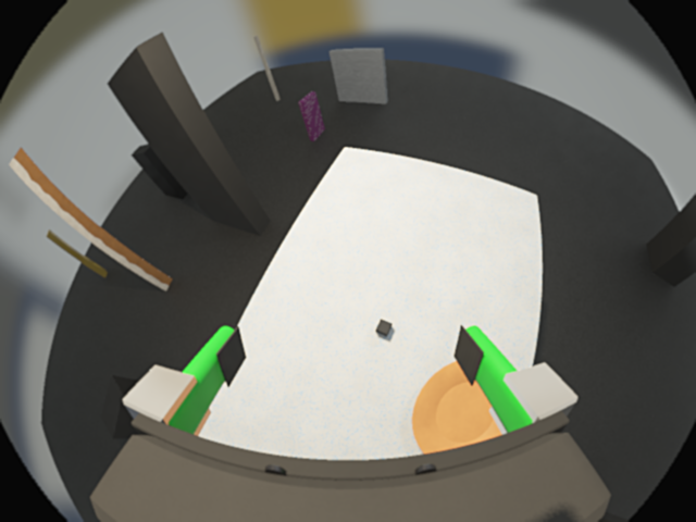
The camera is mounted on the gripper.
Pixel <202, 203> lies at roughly 58 in from the camera.
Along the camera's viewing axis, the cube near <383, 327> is 14 in out.
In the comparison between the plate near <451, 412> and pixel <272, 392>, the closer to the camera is the plate near <451, 412>.
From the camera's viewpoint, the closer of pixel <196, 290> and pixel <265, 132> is pixel <196, 290>.
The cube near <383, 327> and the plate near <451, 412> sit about 7 in from each other.
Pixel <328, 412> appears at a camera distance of 12 in.
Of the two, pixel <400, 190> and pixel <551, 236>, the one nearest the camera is pixel <400, 190>.
